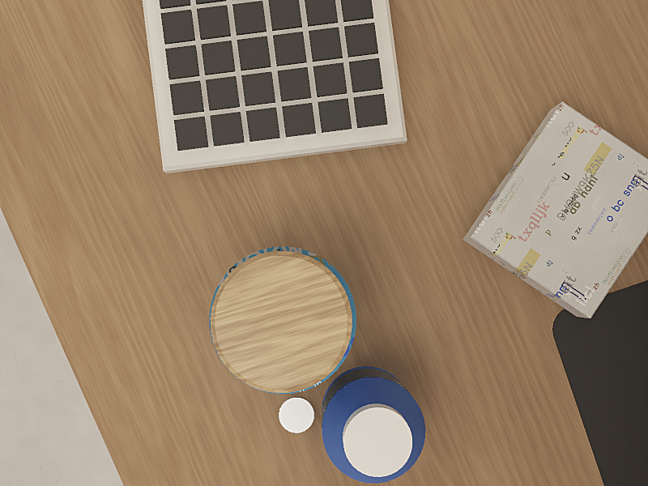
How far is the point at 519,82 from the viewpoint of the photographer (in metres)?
0.521

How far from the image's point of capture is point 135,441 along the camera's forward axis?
0.513 metres

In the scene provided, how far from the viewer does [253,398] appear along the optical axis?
1.686 feet

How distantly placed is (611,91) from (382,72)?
0.127 m

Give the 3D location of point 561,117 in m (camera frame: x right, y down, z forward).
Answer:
(0.122, -0.065, 0.492)

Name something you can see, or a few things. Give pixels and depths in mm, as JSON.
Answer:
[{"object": "coin", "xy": [296, 415], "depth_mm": 512}, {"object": "jar", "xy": [283, 320], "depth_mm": 386}]

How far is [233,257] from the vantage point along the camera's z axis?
517mm

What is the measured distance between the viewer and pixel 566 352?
0.515 m

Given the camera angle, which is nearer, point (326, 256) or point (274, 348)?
point (274, 348)

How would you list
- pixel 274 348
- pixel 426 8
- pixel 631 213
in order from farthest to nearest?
1. pixel 426 8
2. pixel 631 213
3. pixel 274 348

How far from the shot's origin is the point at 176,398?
514 mm

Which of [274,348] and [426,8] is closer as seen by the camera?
[274,348]

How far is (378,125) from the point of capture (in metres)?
0.504

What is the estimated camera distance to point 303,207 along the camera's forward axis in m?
0.518

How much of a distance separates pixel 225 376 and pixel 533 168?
19.6 cm

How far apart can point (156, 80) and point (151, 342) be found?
13.9cm

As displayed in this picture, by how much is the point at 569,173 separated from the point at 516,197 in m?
0.030

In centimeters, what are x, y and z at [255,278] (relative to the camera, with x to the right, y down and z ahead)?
(-2.8, 1.4, 38.7)
